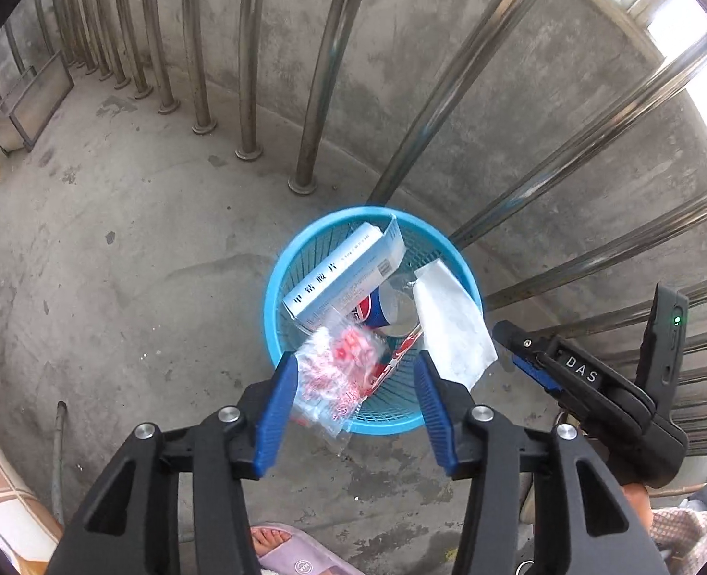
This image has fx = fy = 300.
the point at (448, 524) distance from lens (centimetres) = 46.5
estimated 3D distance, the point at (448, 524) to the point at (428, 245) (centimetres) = 59.2
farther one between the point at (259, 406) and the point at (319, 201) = point at (319, 201)
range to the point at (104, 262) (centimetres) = 43.0
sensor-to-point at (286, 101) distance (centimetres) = 54.7
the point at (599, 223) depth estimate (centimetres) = 38.1
